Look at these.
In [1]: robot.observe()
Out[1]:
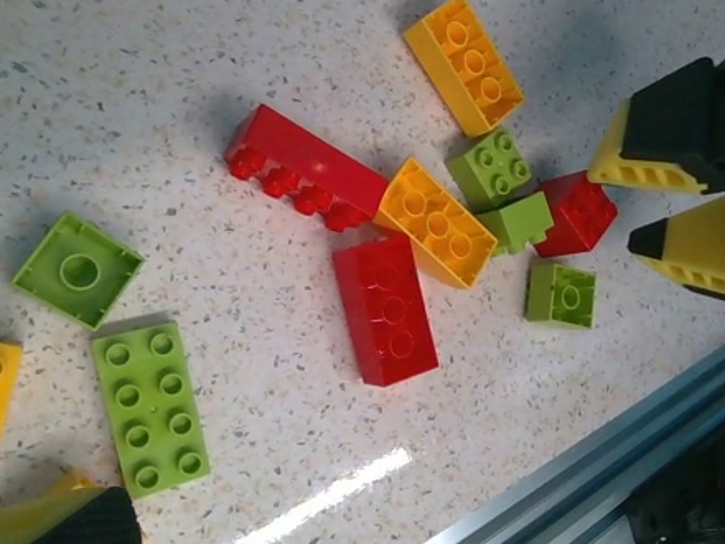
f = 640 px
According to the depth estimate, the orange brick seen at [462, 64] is 32.2 centimeters from the camera.
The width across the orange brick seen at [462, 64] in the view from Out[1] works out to 3.9 centimeters.
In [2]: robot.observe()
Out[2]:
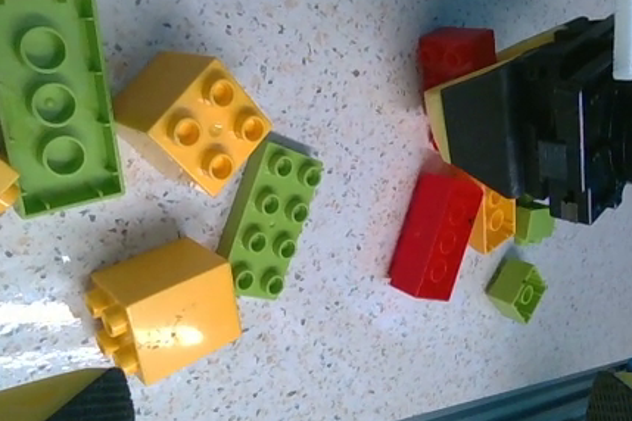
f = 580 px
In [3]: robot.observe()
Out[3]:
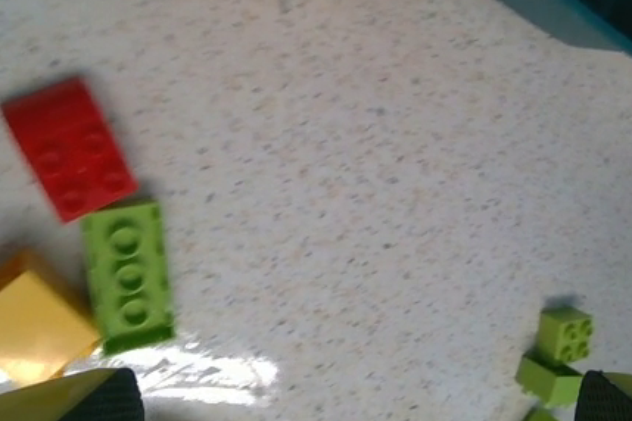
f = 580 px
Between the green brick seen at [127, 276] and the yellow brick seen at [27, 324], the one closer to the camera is the yellow brick.
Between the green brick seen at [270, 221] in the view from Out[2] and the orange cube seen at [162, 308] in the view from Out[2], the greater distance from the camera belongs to the green brick.
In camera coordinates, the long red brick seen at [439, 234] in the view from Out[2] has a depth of 29.8 centimeters.
